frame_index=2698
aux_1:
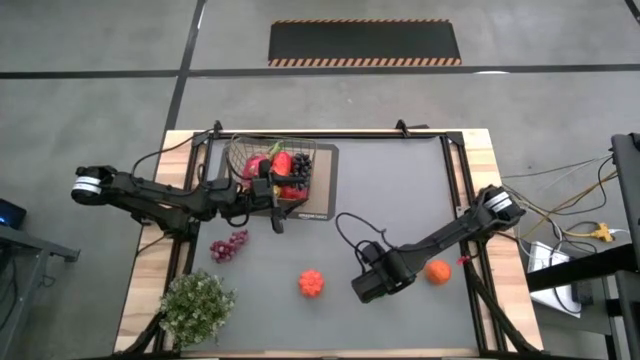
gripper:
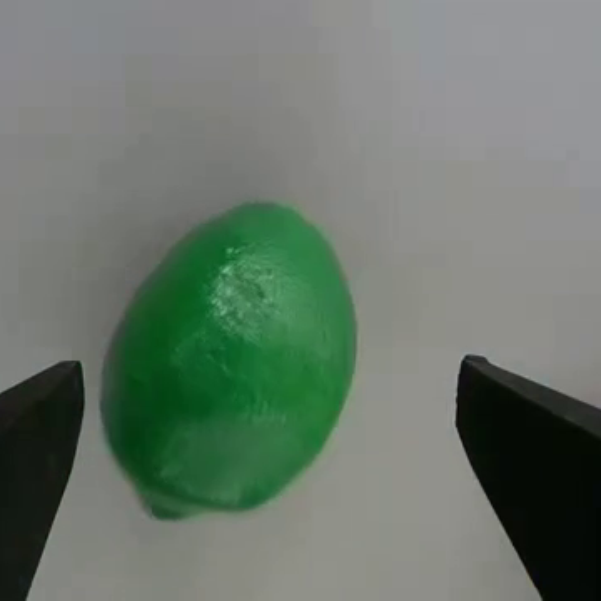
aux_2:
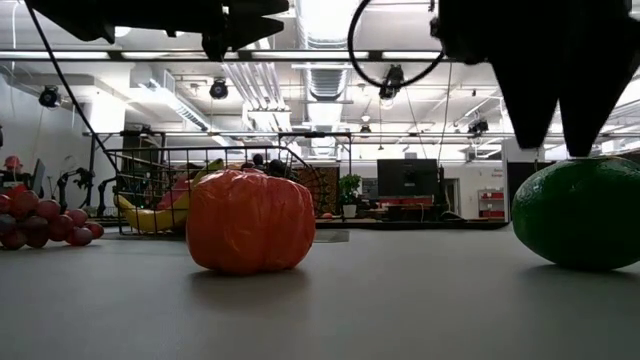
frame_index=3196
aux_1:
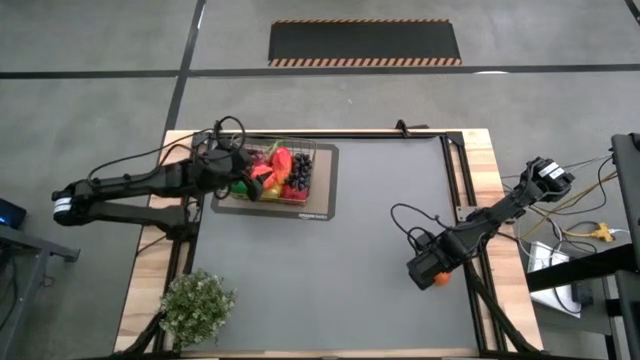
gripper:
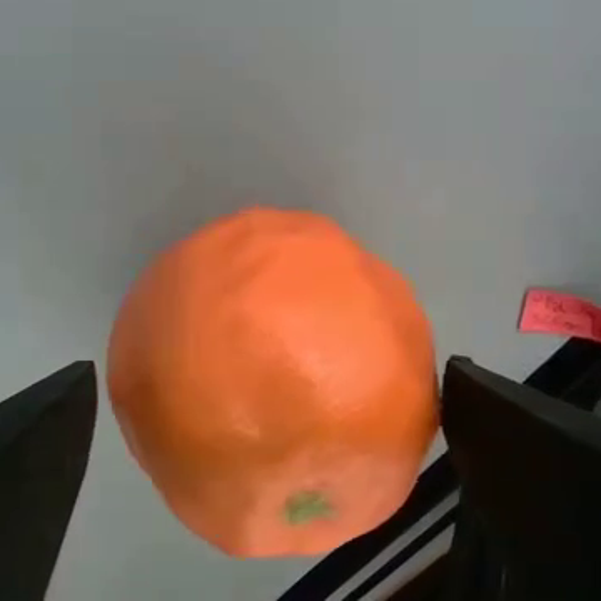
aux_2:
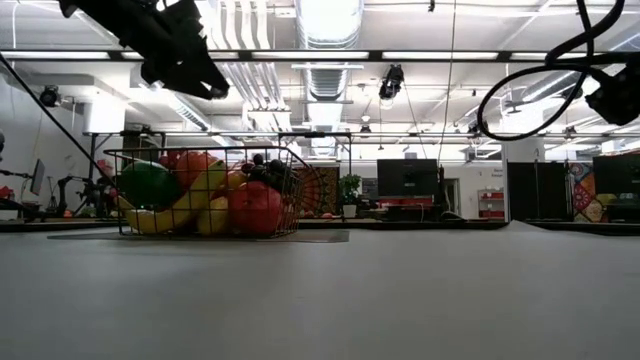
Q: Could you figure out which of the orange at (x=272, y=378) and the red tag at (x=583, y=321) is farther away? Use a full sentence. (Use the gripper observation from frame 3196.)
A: Of the orange at (x=272, y=378) and the red tag at (x=583, y=321), the one sitting further away is the red tag.
